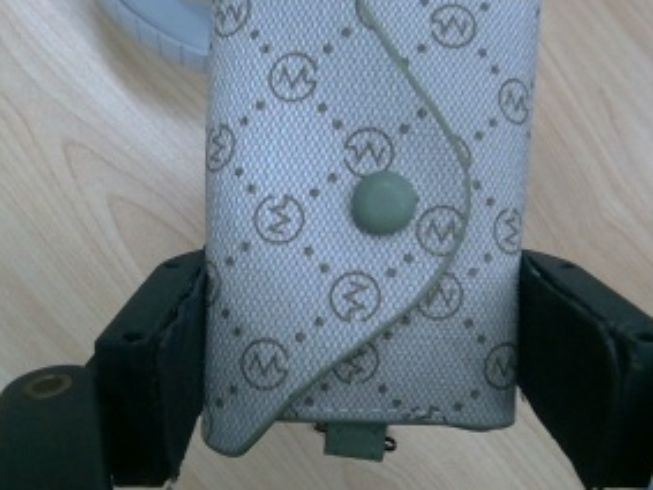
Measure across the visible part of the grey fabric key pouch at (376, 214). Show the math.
Actual size ≈ 5.4 cm
Opposite edges: (209, 212), (521, 217)
Size in pixels = √((521 − 209)² + (217 − 212)²) = 312 px
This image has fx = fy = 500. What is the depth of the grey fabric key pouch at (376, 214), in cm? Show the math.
Depth = focal length × actual size ÷ size in pixels = 500 × 5.4 ÷ 312 = 8.7 cm
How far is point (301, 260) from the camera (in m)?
0.085
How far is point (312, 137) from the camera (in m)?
0.084
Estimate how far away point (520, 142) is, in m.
0.087
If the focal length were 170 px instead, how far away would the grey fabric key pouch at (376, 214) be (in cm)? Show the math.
Depth = focal length × actual size ÷ size in pixels = 170 × 5.4 ÷ 312 = 2.9 cm
